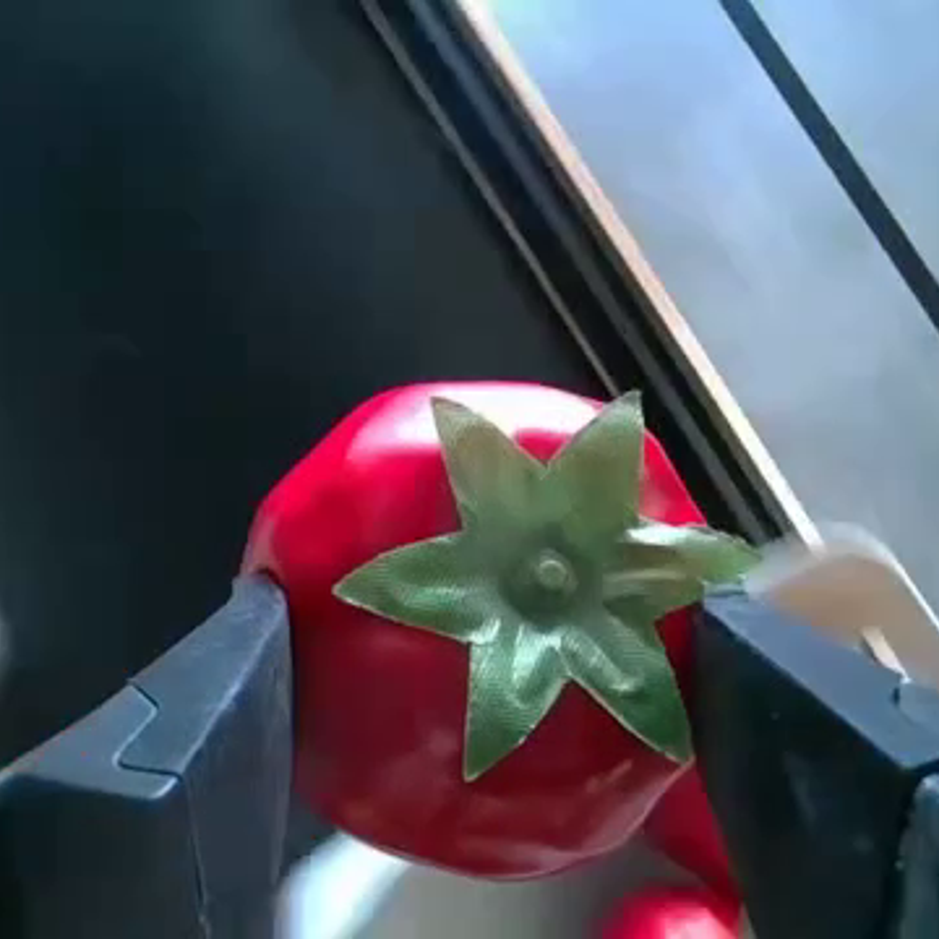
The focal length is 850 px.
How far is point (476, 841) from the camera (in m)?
0.10
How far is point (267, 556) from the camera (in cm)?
11.0
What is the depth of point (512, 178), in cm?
31.0
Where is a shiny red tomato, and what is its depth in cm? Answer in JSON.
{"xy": [470, 760], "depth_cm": 9.7}
